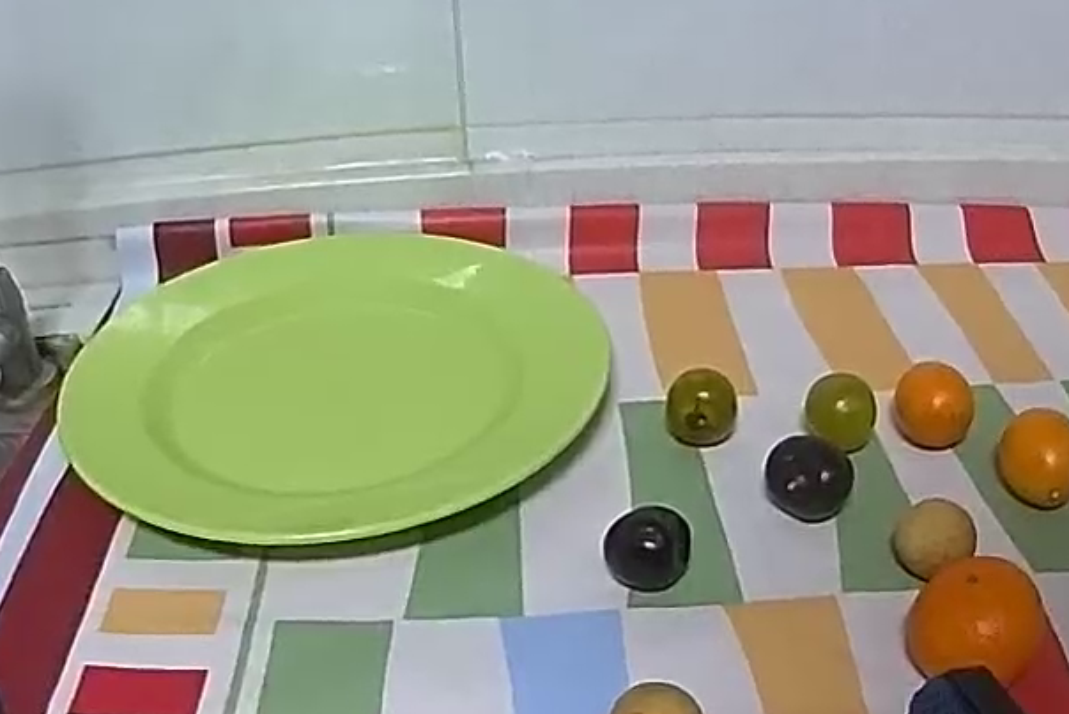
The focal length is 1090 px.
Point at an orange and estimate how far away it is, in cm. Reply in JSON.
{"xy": [976, 619], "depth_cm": 27.2}
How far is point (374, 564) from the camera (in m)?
0.352
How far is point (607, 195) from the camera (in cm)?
52.5
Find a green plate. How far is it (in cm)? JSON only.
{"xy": [346, 387], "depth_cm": 43.4}
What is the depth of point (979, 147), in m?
0.519
